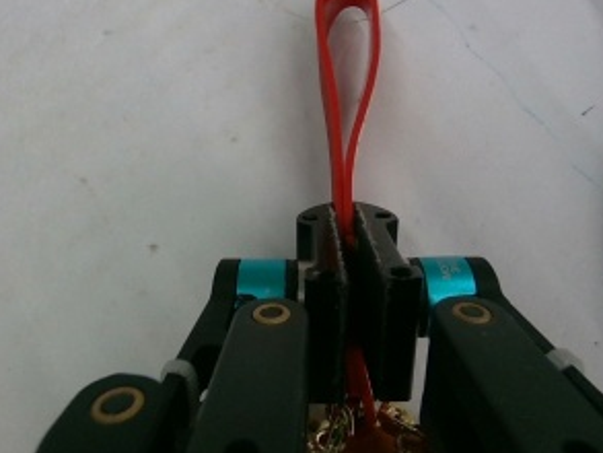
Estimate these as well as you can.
Question: So how far away from us is the surface at (410, 75) in this picture? Roughly is fine.
Answer: Approximately 5 inches.

Question: Point to the strap, then give the depth in inches.
Answer: (350, 81), 5 inches

Question: Could you work out the distance between the surface at (595, 285) and the surface at (229, 62)? Roughly is fine.
Answer: Approximately 4 inches.

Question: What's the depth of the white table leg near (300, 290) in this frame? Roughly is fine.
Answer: I don't see any white table leg in this image.

